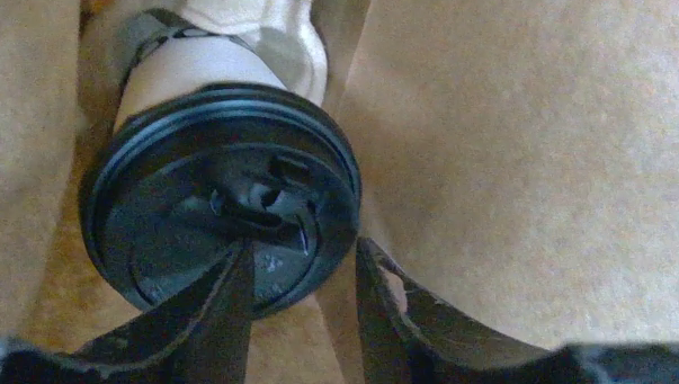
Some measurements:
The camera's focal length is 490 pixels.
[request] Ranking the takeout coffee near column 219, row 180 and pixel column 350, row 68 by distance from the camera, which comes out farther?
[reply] pixel column 350, row 68
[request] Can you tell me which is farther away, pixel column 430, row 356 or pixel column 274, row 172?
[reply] pixel column 274, row 172
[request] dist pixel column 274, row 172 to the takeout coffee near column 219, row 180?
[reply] 18 mm
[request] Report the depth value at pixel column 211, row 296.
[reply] 95 mm
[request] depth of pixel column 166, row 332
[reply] 77 mm
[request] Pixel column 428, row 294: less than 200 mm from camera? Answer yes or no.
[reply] yes
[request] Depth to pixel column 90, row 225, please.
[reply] 155 mm
